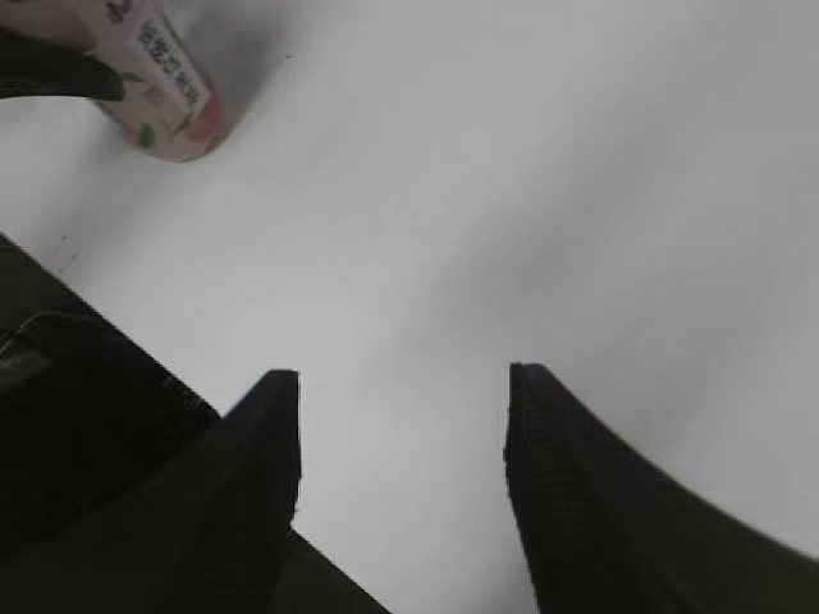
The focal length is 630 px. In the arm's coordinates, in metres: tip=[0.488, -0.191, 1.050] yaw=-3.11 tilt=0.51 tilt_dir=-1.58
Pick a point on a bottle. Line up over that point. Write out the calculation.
Bottle: pixel (166, 114)
Where the gripper would land: (389, 359)
Error right in the image ≈ -0.122 m
Error up in the image ≈ 0.138 m
Image right, in the arm's axes = (cos(yaw), sin(yaw)) = (cos(-3.11), sin(-3.11)) = (-1.000, -0.032)
Image up, in the arm's axes = (-sin(yaw), cos(yaw)) = (0.032, -1.000)
Move = error right × image right + error up × image up = -0.122 × (-1.000, -0.032) + 0.138 × (0.032, -1.000) = (0.126, -0.134) m
New position = tip + move = (0.488, -0.191) + (0.126, -0.134) = (0.614, -0.325) m
Distance to move = √(0.126² + (-0.134)²) = 0.184 m
Already lined up (within 0.02 m)? 0.184 ≥ 0.02, so no
